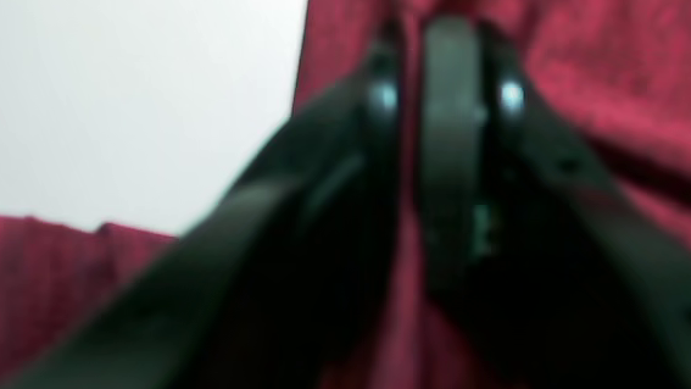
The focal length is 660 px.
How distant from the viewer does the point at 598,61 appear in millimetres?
121

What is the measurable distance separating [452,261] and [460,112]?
0.02 m

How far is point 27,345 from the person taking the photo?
125 millimetres

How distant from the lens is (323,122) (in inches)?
3.74

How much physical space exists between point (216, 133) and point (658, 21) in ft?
0.29

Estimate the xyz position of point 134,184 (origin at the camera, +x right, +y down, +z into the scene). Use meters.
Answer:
(-0.037, -0.002, 0.124)

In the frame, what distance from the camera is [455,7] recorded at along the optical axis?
0.12 m

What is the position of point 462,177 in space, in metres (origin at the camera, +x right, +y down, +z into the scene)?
(0.018, -0.003, 0.101)

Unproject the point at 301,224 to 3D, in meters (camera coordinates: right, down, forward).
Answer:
(-0.005, 0.003, 0.082)

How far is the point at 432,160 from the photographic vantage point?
0.331 feet

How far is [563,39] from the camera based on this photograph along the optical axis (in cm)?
12.2

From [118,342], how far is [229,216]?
0.066 ft

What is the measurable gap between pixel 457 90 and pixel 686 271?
0.150ft

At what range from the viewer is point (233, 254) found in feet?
0.24

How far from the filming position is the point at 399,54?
110 millimetres

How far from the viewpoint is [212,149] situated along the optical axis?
124 mm

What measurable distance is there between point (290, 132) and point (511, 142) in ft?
0.10
